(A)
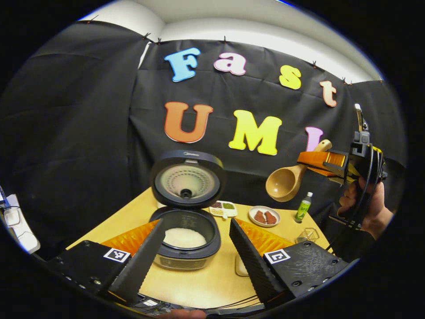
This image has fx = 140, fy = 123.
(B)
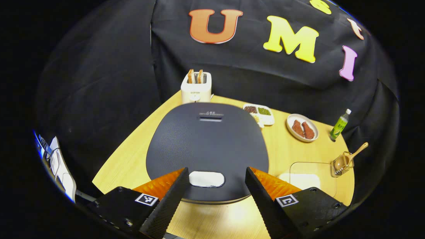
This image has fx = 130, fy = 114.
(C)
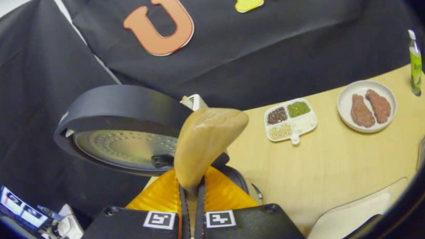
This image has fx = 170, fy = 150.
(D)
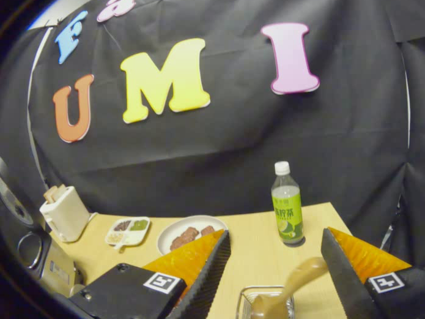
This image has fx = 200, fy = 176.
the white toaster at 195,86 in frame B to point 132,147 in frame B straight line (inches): 13.7
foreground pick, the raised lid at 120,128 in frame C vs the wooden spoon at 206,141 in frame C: wooden spoon
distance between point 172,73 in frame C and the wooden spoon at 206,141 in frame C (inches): 26.1
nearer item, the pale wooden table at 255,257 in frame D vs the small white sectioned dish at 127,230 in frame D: pale wooden table
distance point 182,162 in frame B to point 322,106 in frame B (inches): 35.3
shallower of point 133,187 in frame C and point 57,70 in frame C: point 57,70 in frame C
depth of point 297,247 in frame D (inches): 15.3
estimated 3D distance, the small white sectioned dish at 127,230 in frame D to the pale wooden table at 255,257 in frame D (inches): 16.9
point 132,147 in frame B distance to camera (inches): 14.7
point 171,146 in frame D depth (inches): 28.7
